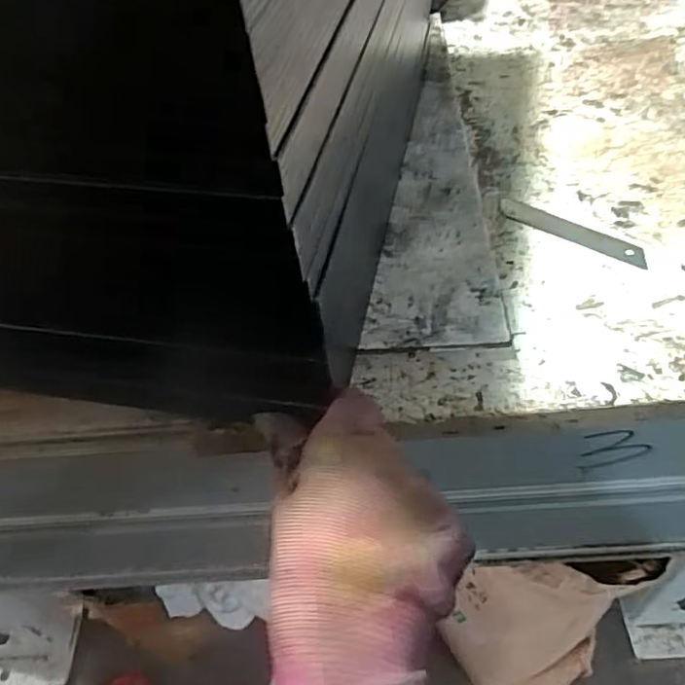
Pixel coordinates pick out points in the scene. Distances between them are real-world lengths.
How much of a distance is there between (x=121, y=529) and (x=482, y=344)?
0.318 m

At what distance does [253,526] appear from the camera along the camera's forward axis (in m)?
0.481

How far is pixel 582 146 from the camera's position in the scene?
0.451 meters

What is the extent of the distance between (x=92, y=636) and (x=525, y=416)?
1064 millimetres

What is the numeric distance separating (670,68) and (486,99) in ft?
0.492

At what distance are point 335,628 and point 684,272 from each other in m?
0.284

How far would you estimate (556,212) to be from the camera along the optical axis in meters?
0.411

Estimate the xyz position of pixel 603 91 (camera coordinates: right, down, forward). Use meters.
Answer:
(0.204, -0.196, 0.492)

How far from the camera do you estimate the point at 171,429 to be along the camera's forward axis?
36.0cm

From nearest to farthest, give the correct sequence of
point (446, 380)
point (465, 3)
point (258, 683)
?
point (446, 380) → point (465, 3) → point (258, 683)

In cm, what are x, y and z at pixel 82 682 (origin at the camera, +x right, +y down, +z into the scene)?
(-43.6, 57.0, 105.6)

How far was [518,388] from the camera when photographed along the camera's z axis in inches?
12.74

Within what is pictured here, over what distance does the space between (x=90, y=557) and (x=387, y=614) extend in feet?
1.241

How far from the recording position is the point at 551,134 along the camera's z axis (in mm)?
464

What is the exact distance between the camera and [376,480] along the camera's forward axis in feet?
0.789

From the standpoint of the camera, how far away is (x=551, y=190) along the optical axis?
1.390 ft

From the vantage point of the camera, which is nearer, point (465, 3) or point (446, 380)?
point (446, 380)

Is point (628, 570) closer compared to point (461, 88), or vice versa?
point (461, 88)

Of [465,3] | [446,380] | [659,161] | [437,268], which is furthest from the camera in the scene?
[465,3]

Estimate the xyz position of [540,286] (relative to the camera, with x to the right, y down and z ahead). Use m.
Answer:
(0.116, -0.033, 0.368)

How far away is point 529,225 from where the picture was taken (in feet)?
1.316

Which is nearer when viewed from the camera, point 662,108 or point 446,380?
point 446,380

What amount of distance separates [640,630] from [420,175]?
97.2 cm
